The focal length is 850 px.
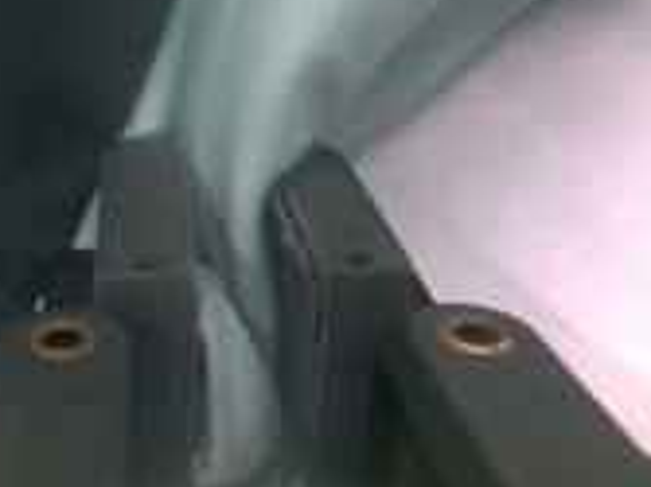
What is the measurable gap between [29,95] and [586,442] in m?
0.069

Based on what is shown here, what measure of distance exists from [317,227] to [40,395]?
3.1cm

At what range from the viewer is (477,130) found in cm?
12.1

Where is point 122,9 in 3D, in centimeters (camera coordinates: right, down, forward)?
(-2.5, -2.9, 10.0)

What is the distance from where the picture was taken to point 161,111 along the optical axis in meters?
0.098

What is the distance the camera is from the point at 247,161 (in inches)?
3.56

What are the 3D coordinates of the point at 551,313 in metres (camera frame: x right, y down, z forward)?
(0.028, 0.009, 0.119)

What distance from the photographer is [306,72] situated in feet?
0.294

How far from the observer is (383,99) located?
0.103 metres

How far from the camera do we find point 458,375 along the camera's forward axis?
67 millimetres

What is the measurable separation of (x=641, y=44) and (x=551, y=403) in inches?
3.50

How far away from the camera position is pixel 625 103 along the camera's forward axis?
0.437 ft

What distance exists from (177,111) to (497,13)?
0.131ft

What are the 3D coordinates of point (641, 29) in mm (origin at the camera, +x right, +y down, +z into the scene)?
(47, -33, 139)

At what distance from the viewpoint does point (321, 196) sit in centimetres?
8.6

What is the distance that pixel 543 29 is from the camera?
0.403 ft
